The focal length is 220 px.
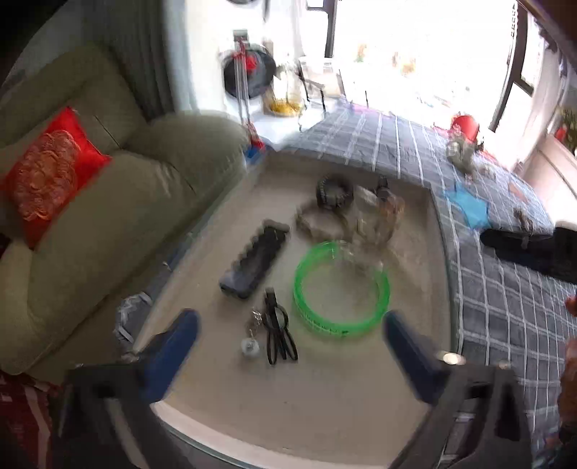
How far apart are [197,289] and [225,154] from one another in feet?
1.34

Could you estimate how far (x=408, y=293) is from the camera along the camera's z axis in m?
0.17

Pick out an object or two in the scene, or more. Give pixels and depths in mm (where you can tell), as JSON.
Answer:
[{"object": "small black clip", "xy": [278, 332], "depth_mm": 145}, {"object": "green bangle", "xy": [341, 289]}, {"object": "long black hair clip", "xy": [254, 263], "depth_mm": 178}, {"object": "coiled black hair tie", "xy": [334, 191]}]

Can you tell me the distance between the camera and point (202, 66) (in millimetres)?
682

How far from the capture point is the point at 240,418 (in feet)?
0.36

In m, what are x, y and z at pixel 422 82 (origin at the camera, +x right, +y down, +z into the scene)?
(1.236, -1.539, 1.386)

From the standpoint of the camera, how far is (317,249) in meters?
0.18

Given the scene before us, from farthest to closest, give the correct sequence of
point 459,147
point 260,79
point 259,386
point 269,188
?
point 260,79
point 459,147
point 269,188
point 259,386

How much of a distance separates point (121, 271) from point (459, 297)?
0.57m

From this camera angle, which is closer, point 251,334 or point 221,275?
point 251,334

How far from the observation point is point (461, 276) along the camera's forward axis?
187mm

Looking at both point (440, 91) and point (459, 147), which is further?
point (440, 91)

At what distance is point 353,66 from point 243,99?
1330mm

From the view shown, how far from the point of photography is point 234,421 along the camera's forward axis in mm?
109

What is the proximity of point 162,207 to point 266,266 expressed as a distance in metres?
0.35

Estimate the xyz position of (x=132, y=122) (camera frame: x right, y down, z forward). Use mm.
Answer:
(-648, -507, 634)

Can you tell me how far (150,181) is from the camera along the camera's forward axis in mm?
399

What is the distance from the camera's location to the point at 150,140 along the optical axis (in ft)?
1.67
